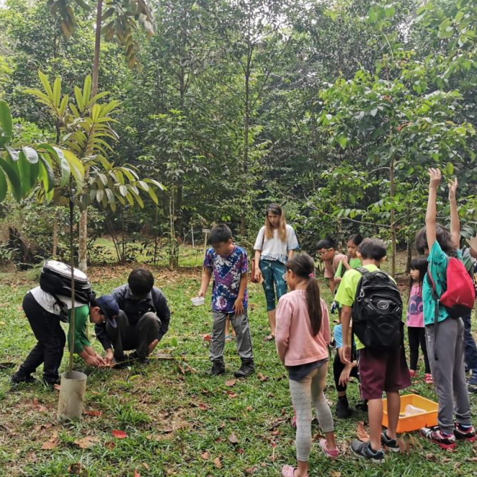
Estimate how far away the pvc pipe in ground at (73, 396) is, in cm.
359.4
